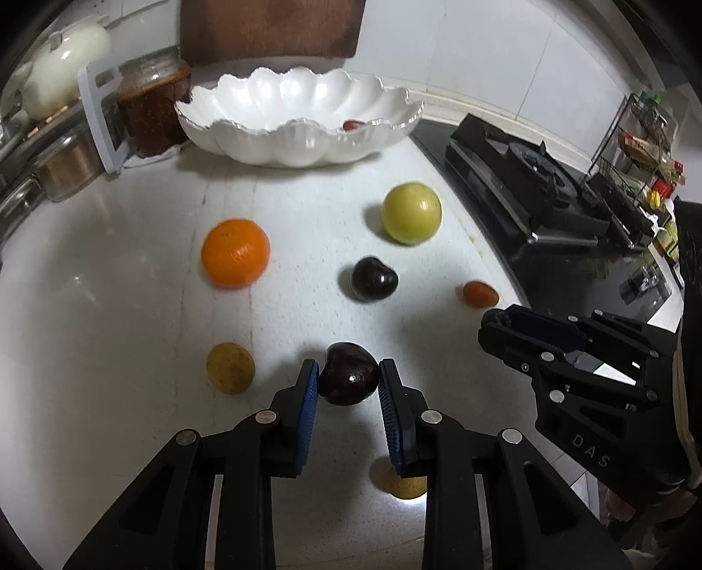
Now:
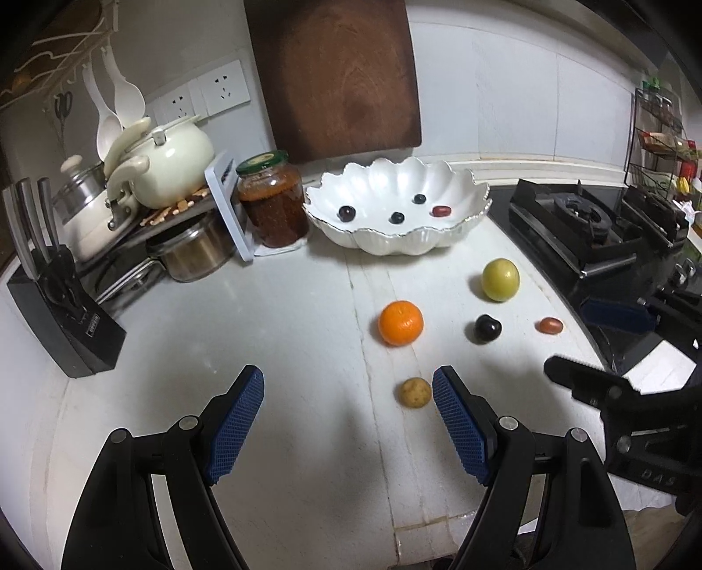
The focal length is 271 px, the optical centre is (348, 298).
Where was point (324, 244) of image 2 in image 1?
[196, 153]
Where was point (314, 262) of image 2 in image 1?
[177, 173]
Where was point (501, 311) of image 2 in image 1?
[405, 258]
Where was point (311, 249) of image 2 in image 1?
[181, 158]
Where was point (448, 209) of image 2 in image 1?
[362, 124]
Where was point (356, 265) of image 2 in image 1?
[221, 176]
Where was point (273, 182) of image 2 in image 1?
[151, 78]
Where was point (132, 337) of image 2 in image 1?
[5, 272]
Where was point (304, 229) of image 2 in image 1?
[182, 135]
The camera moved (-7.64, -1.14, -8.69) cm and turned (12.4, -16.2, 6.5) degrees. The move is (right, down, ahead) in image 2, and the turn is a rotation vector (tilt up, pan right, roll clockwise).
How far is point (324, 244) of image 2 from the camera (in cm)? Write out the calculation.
In image 1: (196, 153)
Lens distortion: too large to triangulate
Estimated depth: about 41.1 cm
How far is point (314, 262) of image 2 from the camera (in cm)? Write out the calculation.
In image 1: (177, 173)
Lens distortion: too large to triangulate
Estimated depth: about 38.3 cm
